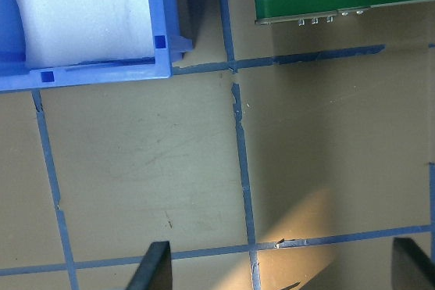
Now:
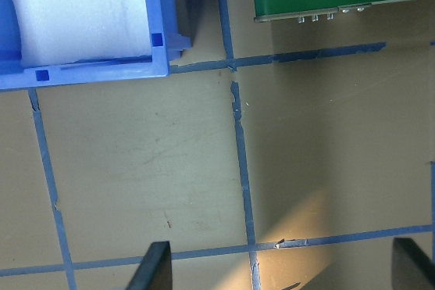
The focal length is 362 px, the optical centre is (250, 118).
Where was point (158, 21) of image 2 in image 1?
[161, 23]
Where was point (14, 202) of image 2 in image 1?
[17, 201]
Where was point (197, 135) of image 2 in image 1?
[199, 136]
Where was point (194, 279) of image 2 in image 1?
[195, 279]
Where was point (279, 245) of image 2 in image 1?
[279, 244]
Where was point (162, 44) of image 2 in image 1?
[164, 46]
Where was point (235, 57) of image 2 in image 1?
[236, 59]
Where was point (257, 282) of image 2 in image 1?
[257, 282]
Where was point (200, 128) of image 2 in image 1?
[201, 129]
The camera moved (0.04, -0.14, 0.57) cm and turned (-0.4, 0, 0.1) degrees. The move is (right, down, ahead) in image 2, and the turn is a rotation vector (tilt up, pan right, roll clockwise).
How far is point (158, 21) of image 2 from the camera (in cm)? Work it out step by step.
In image 1: (161, 23)
Lens distortion: small
Without the rotation = (161, 23) rotated by (0.4, 0, -0.1) degrees = (161, 20)
Parallax in x = 161 - 158 = 3 px, too small to triangulate
Depth ≈ 28.7 cm
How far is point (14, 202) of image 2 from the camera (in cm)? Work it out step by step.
In image 1: (17, 201)
Lens distortion: small
Without the rotation = (17, 201) rotated by (0.4, 0, -0.1) degrees = (18, 199)
Parallax in x = 18 - 14 = 4 px, too small to triangulate
Depth ≈ 45.7 cm
